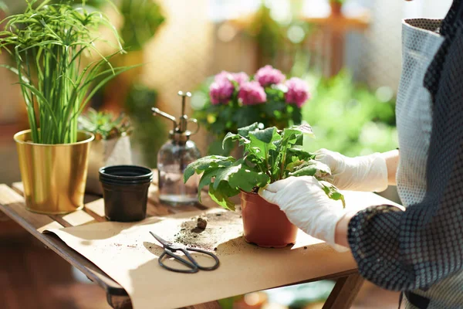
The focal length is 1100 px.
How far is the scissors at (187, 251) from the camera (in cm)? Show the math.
Edges: (150, 234), (218, 257)
Real span across the view ≈ 12.9 cm
Apparent span = √((218 - 150)² + (257 - 234)²) = 72 px
Depth = focal length × real span / apparent span = 1100 × 12.9 / 72 = 197.1 cm
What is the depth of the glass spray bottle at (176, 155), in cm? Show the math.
Edges: (178, 91), (188, 204)
Real span across the view ≈ 23.9 cm
Apparent span = √((188 - 178)² + (204 - 91)²) = 113 px
Depth = focal length × real span / apparent span = 1100 × 23.9 / 113 = 232.7 cm
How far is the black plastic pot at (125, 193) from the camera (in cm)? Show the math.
Edges: (125, 165), (125, 222)
Real span across the view ≈ 11.2 cm
Apparent span = 222 - 165 = 57 px
Depth = focal length × real span / apparent span = 1100 × 11.2 / 57 = 216.1 cm
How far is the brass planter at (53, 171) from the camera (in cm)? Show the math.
Edges: (30, 130), (30, 210)
Real span across the view ≈ 16.2 cm
Apparent span = 210 - 130 = 80 px
Depth = focal length × real span / apparent span = 1100 × 16.2 / 80 = 222.8 cm
